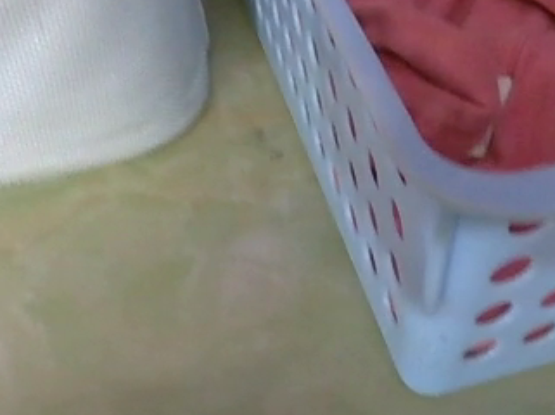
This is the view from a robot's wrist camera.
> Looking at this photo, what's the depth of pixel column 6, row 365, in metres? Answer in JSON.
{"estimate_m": 0.176}
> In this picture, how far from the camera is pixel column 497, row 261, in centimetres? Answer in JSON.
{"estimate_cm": 11.9}
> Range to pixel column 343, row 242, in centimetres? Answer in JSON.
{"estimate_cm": 19.6}
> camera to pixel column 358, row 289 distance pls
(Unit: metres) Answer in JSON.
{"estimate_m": 0.185}
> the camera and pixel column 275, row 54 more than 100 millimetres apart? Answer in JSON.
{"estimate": true}
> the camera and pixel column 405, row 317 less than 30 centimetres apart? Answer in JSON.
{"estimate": true}
